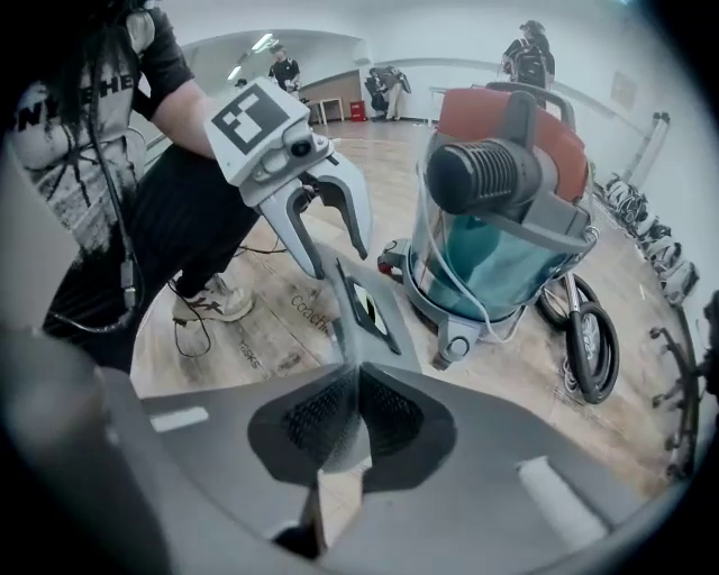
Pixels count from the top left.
Is point column 311, row 331 further back in the scene than point column 324, row 162? Answer: yes
Which one is closer up, point column 303, row 276 or point column 412, row 264? Reply in plain English. Answer: Of point column 303, row 276 and point column 412, row 264, nearest the camera position is point column 412, row 264.
Range to point column 444, row 321? Give it in centimetres. Reply in plain English. Answer: The estimated depth of point column 444, row 321 from the camera is 31.5 cm.
Looking at this photo, is point column 226, row 343 or point column 251, row 162 farther from where the picture was taken? Reply in plain English. Answer: Of point column 226, row 343 and point column 251, row 162, the more distant from the viewpoint is point column 226, row 343.
Distance, point column 444, row 321 to point column 324, row 162? Give it in centimetres. Reply in plain English. Answer: Point column 324, row 162 lies at a distance from point column 444, row 321 of about 33.2 cm.
